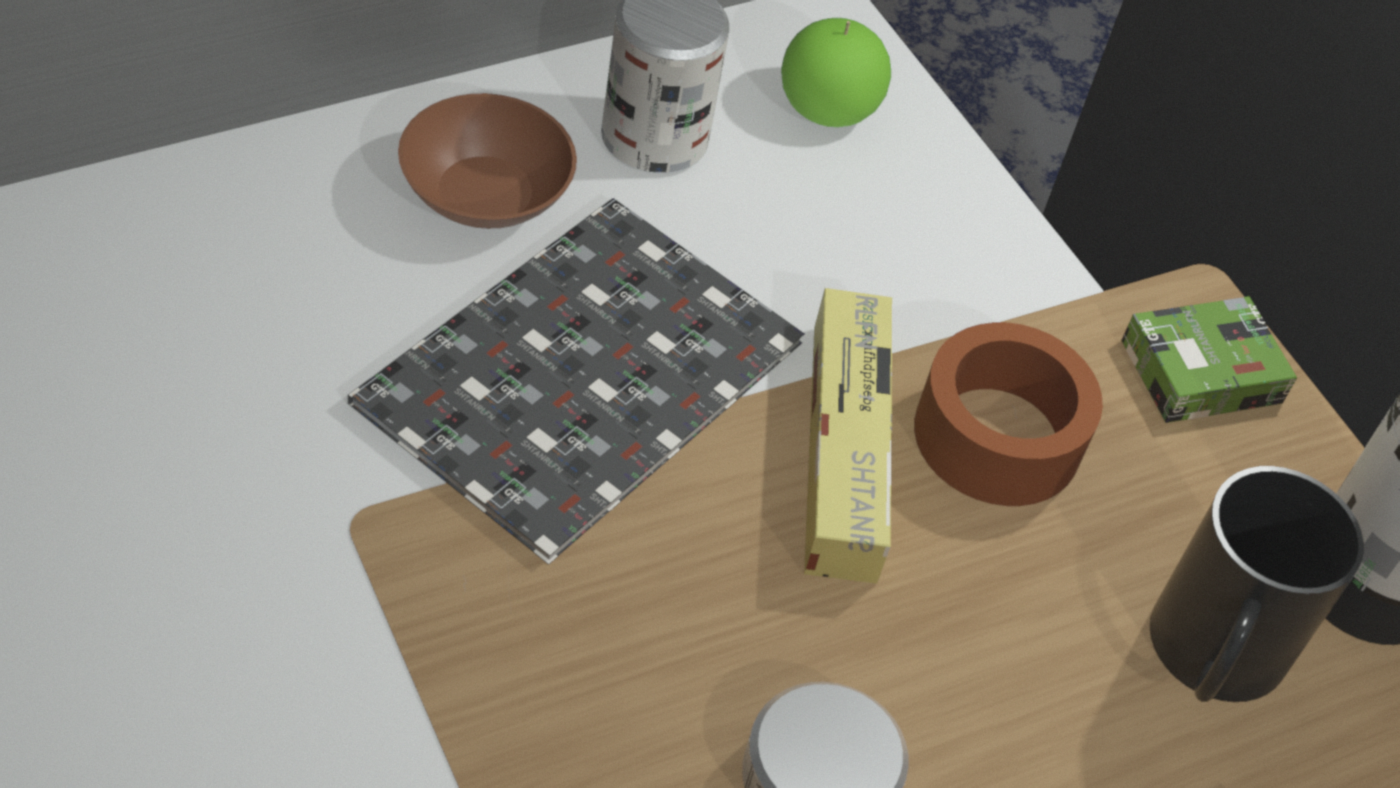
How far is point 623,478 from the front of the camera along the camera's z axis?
3.882ft

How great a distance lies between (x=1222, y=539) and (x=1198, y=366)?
0.720 feet

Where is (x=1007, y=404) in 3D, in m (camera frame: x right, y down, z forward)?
(0.194, 0.007, 1.271)

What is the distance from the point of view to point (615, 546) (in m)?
1.164

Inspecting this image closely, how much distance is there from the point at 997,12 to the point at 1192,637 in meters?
1.861

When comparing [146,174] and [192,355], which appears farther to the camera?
[146,174]

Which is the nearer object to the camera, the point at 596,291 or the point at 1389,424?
the point at 1389,424

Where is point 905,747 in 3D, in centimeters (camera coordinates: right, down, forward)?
(10.9, 18.7, 106.9)

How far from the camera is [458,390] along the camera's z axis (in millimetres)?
1208

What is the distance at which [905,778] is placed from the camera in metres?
1.058

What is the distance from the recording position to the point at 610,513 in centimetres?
117.8

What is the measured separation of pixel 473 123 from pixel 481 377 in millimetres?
211

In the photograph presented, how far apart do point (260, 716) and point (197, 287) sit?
306 mm

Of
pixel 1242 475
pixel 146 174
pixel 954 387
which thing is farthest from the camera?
pixel 146 174

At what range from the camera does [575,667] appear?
3.642ft

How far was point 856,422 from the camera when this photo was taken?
1.195 metres

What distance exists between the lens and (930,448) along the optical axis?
4.014ft
